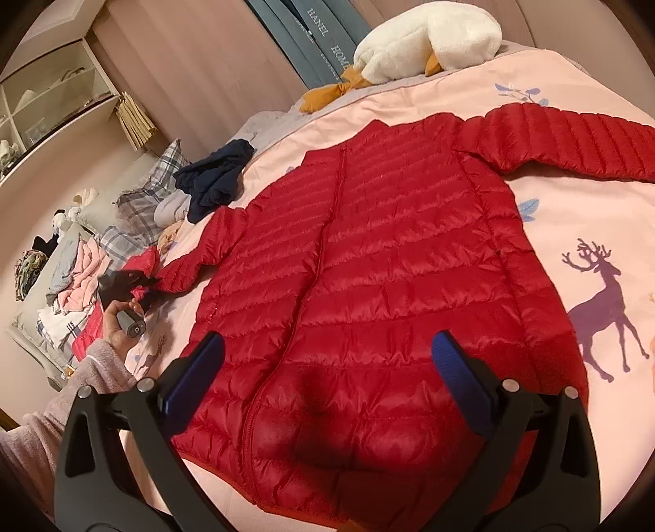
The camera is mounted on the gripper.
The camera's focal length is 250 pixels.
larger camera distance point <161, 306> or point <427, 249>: point <161, 306>
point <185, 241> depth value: 28.7 inches
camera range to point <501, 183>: 7.5 inches
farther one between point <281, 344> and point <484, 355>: point <281, 344>
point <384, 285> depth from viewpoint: 7.5 inches
